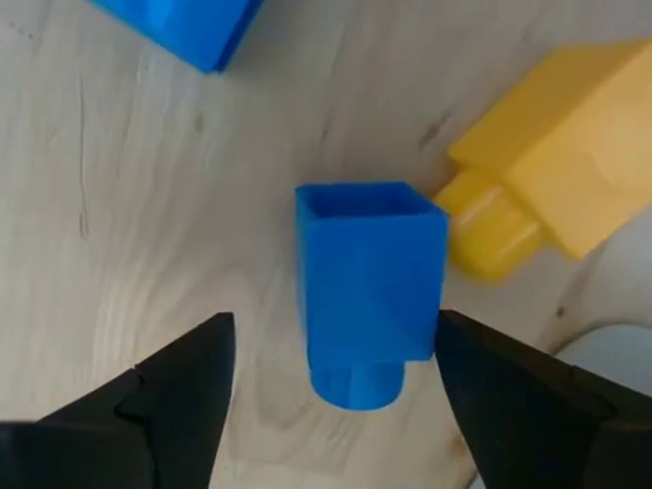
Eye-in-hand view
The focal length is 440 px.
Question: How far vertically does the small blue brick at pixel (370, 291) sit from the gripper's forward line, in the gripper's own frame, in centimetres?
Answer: up 1.6 centimetres

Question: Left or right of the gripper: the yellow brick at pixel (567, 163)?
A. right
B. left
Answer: A

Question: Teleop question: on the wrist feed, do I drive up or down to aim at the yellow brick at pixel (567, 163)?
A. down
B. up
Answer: B

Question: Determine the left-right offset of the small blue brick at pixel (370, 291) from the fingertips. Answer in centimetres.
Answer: right 0.6 centimetres

